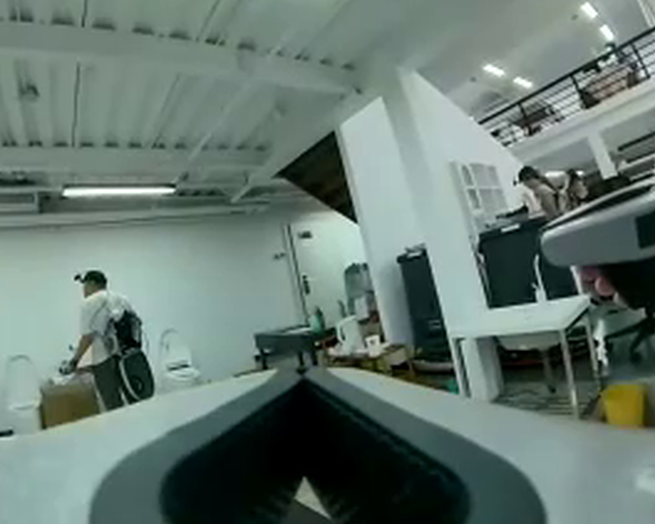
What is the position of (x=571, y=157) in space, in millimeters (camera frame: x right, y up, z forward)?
(5398, 2082, 7315)

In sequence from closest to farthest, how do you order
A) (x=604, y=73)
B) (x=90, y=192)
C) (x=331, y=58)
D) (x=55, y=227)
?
1. (x=331, y=58)
2. (x=90, y=192)
3. (x=55, y=227)
4. (x=604, y=73)

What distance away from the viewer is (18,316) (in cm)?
375.6

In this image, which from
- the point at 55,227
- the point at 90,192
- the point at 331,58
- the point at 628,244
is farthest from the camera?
the point at 55,227

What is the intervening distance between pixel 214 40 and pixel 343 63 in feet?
3.86

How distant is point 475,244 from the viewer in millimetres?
3008

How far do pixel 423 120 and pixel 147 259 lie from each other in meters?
3.91

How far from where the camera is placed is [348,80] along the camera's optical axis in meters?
2.94

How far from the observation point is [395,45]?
2643mm

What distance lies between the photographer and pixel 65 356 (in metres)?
4.02

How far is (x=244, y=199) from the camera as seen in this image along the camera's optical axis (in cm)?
519.0

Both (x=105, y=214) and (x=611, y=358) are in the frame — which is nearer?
(x=611, y=358)

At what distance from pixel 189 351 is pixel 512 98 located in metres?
7.51

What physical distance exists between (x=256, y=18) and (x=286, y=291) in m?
4.23

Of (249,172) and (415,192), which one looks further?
(249,172)

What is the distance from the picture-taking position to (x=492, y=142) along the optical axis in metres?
5.27

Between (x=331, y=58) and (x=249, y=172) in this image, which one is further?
(x=249, y=172)

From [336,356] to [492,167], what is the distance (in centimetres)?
333.3

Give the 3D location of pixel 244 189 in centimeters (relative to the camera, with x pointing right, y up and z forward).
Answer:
(-108.6, 93.2, 475.2)

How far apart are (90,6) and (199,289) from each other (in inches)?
156.90

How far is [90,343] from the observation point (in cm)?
299.2

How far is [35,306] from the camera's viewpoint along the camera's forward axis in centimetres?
388.6

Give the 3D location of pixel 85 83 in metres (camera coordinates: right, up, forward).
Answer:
(-1.802, 1.283, 2.232)
